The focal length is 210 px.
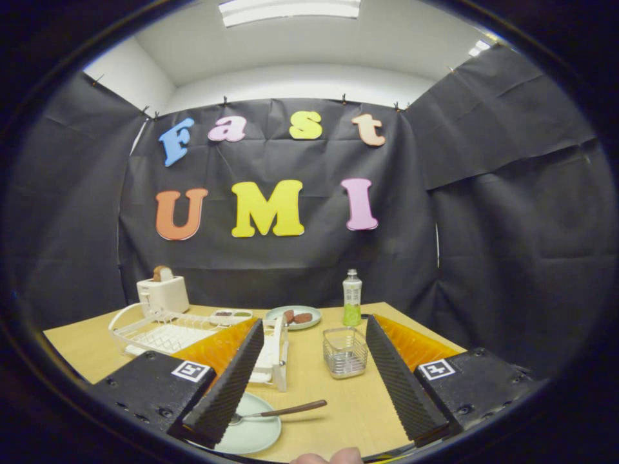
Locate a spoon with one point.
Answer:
(277, 412)

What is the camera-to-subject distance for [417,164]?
1069mm

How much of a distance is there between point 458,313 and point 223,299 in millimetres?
1162

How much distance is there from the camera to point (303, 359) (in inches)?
15.76

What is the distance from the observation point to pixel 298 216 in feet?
3.249

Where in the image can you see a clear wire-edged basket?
(345,351)

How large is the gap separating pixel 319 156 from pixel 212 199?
24.43 inches

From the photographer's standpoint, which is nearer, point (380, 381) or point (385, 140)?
point (380, 381)

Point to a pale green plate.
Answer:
[251,433]

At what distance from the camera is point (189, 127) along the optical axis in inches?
38.77

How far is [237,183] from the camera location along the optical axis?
98.6 cm

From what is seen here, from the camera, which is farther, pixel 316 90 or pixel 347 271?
pixel 316 90

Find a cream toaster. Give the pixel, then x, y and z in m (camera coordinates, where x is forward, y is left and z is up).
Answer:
(162,293), at (0.562, 0.518, -0.243)

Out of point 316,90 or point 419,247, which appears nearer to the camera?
point 419,247

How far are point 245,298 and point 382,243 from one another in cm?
73.4

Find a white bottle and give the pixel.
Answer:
(352, 298)

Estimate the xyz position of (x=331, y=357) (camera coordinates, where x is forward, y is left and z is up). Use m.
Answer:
(0.329, -0.040, -0.279)

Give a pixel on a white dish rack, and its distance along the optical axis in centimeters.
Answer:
(167, 332), 44.4 centimeters

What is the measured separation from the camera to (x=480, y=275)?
0.658 meters

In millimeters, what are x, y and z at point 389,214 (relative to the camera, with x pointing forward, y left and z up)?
(1032, -416, 105)

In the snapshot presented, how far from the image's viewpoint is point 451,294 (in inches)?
32.53

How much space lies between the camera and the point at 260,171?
1.008 meters

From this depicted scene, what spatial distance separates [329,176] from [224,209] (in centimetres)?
56.6
